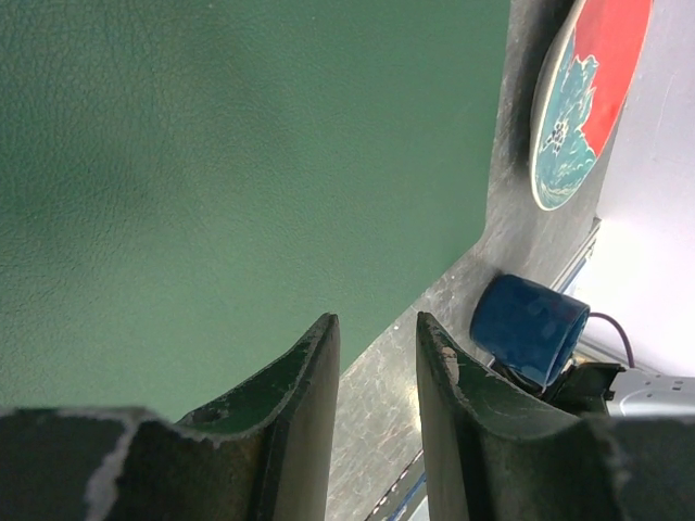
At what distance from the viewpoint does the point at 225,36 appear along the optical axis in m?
0.157

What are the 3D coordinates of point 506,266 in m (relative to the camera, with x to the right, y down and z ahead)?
(0.162, 0.006, 0.467)

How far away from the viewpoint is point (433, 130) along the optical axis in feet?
0.882

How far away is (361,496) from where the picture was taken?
422mm

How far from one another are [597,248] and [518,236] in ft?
1.309

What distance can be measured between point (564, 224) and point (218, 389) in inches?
19.60

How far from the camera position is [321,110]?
0.200 meters

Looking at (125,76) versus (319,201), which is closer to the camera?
(125,76)

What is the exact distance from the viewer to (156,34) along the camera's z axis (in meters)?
0.142

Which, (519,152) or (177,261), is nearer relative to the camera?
(177,261)

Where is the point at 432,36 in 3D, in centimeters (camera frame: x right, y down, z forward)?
(4.3, -11.3, 23.3)

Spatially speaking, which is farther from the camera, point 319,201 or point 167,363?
point 319,201

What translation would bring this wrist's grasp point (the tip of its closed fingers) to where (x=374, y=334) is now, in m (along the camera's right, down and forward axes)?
(0.009, 0.031, 0.165)

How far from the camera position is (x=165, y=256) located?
174 millimetres

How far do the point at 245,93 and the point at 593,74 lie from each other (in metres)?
0.366

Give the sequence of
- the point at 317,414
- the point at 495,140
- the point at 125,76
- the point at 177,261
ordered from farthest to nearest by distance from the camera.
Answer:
1. the point at 495,140
2. the point at 177,261
3. the point at 125,76
4. the point at 317,414

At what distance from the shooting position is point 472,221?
359 millimetres

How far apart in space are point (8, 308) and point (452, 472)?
0.136 meters

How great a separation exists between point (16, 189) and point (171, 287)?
6.1 centimetres

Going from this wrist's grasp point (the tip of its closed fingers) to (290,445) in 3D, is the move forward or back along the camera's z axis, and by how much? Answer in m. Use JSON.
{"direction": "back", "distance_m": 0.081}

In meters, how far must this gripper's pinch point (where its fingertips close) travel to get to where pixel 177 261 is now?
0.080

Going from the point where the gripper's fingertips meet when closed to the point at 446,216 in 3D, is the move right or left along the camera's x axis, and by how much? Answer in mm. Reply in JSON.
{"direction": "right", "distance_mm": 60}

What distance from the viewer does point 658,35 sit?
0.528 m

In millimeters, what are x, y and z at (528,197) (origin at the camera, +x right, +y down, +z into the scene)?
(172, -61, 435)

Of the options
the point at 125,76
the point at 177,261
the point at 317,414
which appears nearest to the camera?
the point at 317,414

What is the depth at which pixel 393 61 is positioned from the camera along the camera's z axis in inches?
8.70

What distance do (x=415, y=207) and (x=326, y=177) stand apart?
0.284 ft
